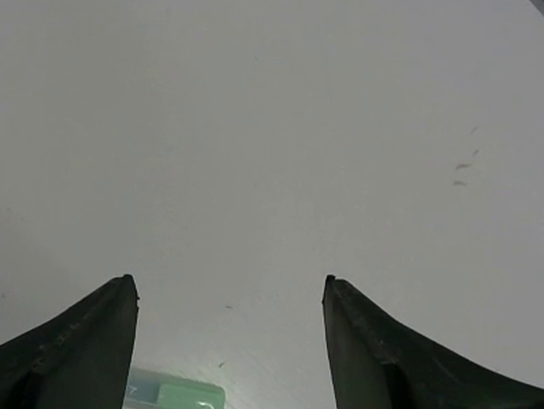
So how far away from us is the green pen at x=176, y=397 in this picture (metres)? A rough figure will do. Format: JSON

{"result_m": 0.34}

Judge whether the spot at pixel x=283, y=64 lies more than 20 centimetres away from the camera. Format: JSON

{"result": true}

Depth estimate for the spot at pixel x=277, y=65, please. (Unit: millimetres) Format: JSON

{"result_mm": 448}

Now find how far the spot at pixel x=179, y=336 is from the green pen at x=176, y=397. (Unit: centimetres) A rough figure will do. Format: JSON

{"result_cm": 4}

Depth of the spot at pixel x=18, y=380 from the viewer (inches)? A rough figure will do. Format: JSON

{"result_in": 3}

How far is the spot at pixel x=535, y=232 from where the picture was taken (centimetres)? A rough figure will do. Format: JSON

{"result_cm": 49}

